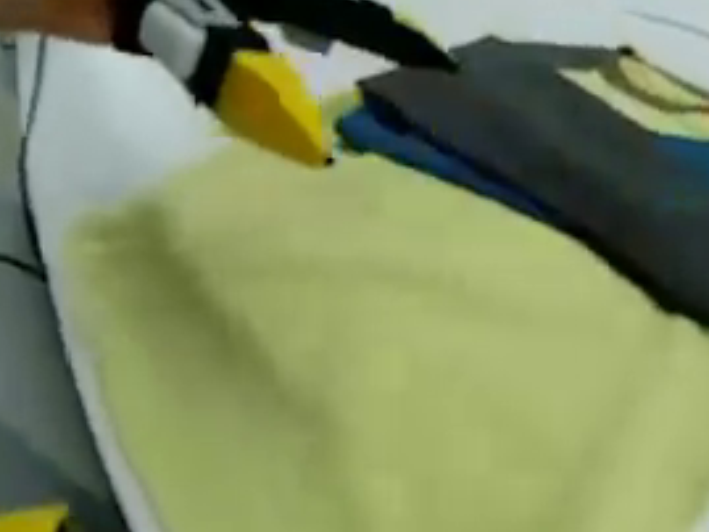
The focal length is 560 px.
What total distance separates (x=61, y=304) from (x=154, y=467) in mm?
149

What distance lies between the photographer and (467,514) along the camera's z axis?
0.17 meters

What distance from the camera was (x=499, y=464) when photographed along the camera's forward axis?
0.18m

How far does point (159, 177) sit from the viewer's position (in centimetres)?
38.5

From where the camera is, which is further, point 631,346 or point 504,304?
point 504,304

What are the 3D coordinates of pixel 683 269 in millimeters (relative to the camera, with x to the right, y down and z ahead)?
(144, 2, 214)

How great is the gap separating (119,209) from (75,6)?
0.16 meters

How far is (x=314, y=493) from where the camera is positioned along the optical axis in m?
0.19

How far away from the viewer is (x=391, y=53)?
0.27 m

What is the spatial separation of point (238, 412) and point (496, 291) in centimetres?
12.3

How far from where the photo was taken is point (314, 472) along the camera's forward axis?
0.20 m

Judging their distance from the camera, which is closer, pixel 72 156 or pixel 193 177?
pixel 193 177

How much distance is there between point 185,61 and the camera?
0.20 meters

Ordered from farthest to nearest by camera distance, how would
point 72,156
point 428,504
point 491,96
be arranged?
point 72,156, point 491,96, point 428,504

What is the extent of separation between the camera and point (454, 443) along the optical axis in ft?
0.64

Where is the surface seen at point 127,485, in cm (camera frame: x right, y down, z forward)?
(-9.9, 9.5, 21.4)

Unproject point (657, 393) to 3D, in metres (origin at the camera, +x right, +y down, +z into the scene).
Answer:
(0.112, 0.048, 0.182)

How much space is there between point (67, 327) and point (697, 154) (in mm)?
382

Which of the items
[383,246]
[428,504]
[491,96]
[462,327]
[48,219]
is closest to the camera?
[428,504]

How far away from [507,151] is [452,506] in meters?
0.20

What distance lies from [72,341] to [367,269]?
0.17m

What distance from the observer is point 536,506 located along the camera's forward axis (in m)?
0.17

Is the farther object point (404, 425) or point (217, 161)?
point (217, 161)
